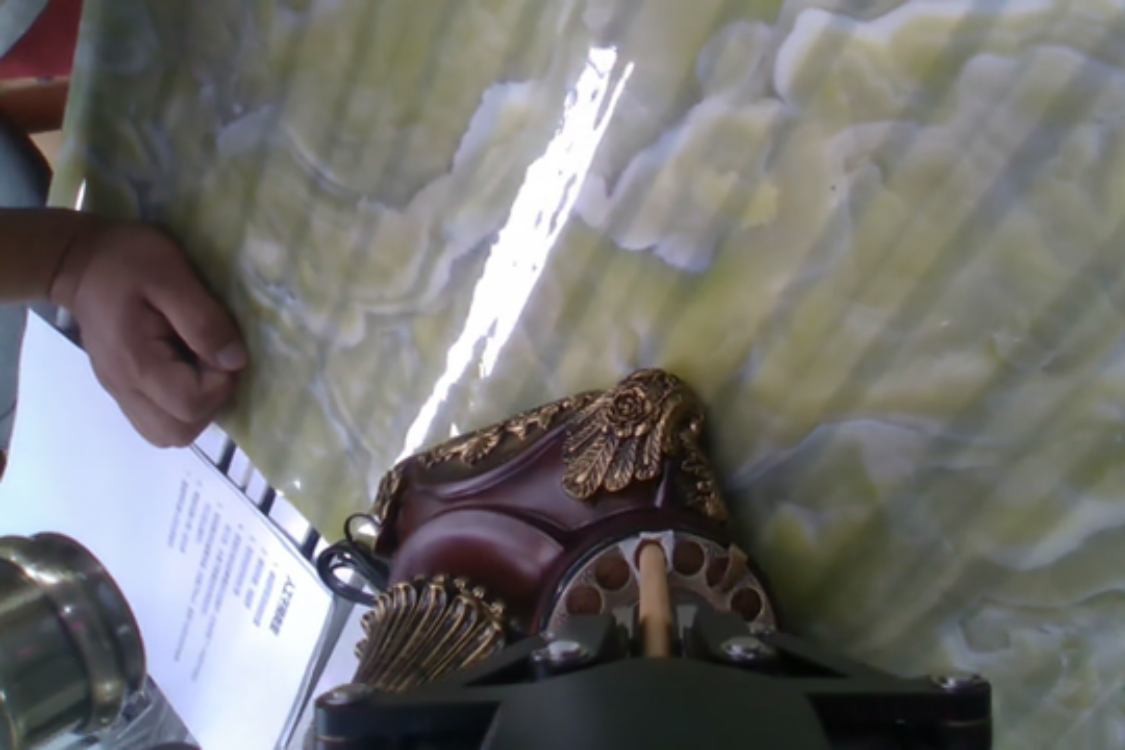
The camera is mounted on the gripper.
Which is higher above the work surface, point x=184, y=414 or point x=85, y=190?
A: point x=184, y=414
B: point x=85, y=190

A: point x=184, y=414

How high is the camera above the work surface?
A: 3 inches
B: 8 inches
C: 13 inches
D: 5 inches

C: 13 inches

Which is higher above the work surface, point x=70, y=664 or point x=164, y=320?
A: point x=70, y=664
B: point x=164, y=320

A: point x=70, y=664

